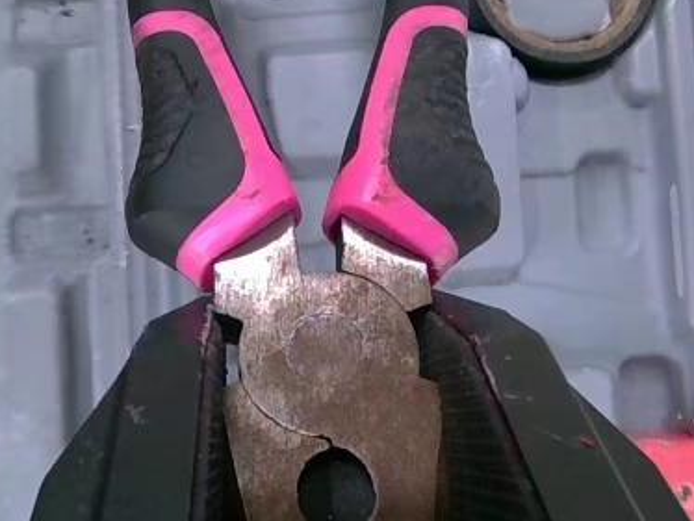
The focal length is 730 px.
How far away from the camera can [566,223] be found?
17.6 centimetres

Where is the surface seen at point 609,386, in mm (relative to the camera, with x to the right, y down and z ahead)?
(58, 28, 170)

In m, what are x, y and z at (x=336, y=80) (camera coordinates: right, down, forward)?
(-0.003, -0.043, 0.176)

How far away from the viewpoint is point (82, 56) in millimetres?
170

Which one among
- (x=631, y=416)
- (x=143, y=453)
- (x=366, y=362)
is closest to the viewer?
(x=143, y=453)

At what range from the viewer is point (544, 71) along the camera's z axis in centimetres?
17.7

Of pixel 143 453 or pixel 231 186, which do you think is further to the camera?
pixel 231 186

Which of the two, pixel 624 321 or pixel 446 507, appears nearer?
pixel 446 507

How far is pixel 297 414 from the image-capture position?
0.260ft

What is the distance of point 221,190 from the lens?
0.089 meters

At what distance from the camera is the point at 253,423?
0.258ft

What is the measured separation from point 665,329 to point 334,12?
107 millimetres

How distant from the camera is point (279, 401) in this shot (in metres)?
0.080

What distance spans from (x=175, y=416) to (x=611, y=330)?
13.2 cm

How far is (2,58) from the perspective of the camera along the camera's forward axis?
0.171 meters

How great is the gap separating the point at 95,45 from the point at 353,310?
0.120 metres

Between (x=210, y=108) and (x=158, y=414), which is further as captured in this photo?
(x=210, y=108)

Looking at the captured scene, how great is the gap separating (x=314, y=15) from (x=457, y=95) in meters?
0.088

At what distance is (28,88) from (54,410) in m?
0.079

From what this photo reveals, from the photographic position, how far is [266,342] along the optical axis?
0.274 ft

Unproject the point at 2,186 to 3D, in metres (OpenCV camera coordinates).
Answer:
(-0.085, -0.018, 0.169)

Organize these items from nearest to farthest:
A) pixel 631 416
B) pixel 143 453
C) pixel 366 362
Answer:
pixel 143 453
pixel 366 362
pixel 631 416
